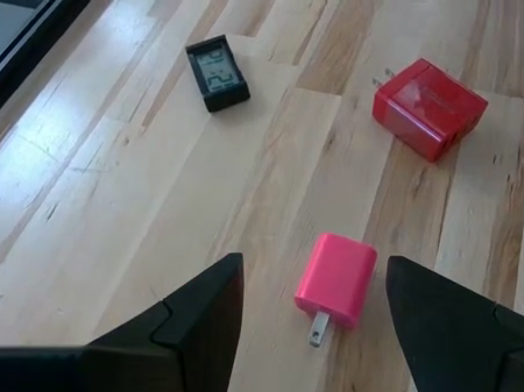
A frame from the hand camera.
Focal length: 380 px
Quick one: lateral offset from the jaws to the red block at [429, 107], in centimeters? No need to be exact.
right by 8 cm

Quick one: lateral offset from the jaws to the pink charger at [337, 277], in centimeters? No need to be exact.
right by 2 cm

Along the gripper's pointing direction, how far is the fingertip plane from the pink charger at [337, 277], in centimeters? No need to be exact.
~7 cm

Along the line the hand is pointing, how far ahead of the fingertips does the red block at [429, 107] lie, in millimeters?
~151 mm

